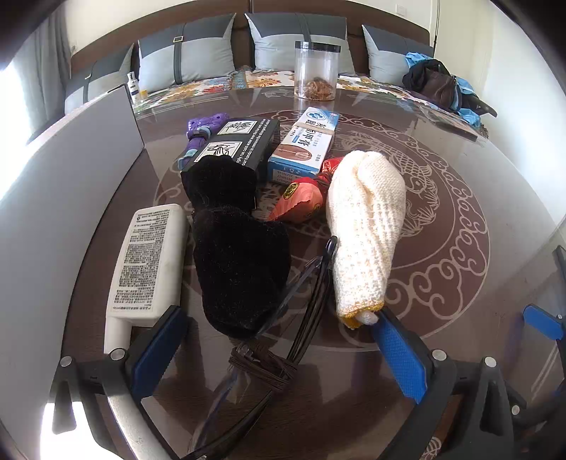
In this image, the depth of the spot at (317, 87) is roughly 32.3 cm.
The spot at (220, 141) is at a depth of 16.4 cm.
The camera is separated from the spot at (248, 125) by 18.0 cm.
